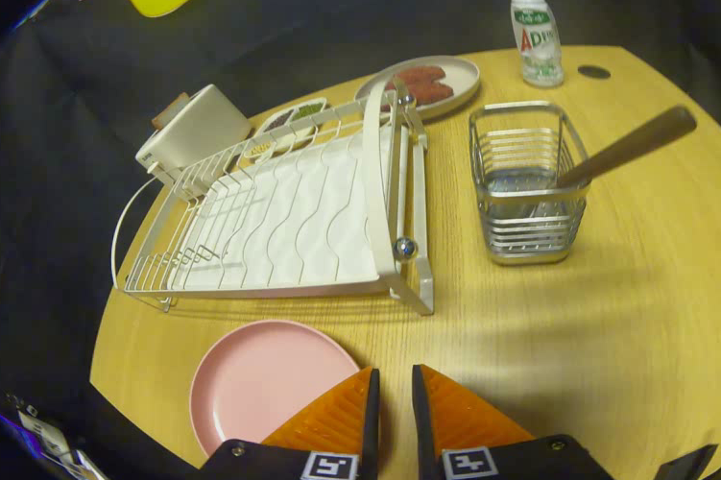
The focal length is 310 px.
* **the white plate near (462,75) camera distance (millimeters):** 419
